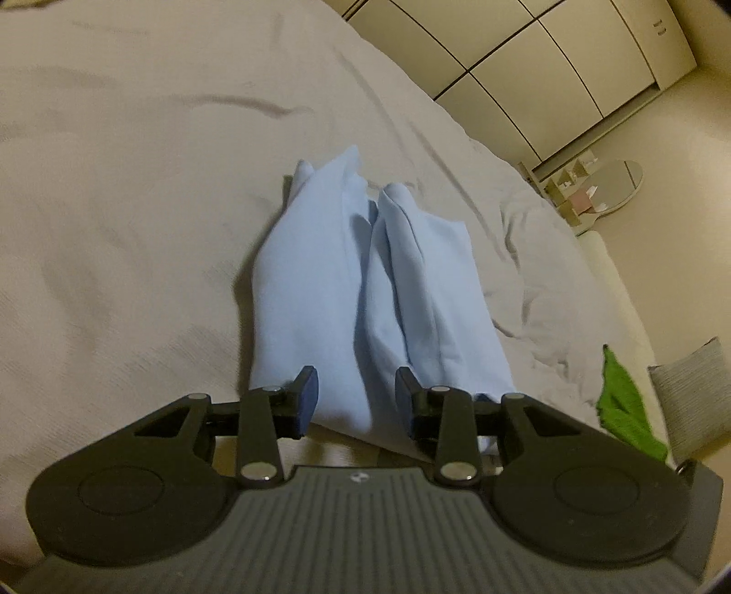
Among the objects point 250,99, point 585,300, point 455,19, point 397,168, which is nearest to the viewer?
point 250,99

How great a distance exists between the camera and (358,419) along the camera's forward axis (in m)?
0.155

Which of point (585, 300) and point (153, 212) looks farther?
point (585, 300)

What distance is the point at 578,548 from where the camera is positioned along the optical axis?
0.038 metres

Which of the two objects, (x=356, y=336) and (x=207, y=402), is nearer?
(x=207, y=402)

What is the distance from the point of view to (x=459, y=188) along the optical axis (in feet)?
2.109

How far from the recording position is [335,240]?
19.6 centimetres

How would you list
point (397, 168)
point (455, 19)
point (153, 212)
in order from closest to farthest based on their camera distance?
point (153, 212) → point (397, 168) → point (455, 19)

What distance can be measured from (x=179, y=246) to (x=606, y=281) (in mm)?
1615

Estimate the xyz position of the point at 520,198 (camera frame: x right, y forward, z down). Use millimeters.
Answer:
(476, 955, -322)

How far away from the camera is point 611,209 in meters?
1.522

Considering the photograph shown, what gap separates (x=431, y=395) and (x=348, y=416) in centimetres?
6.5

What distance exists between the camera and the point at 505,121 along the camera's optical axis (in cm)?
178.9

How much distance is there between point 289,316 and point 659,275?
1.806 meters

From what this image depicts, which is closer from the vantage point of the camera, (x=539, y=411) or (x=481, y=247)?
(x=539, y=411)

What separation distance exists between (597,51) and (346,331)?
235.0cm

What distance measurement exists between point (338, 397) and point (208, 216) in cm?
13.5

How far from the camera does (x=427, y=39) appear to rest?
148.1 centimetres

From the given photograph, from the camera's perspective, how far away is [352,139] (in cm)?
42.5

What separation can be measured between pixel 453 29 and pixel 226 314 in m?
2.044

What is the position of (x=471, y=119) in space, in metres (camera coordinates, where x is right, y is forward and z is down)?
(0.639, 1.814, -1.115)

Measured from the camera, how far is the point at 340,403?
15.3 centimetres

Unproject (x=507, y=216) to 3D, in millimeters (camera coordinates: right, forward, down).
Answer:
(359, 806, -217)
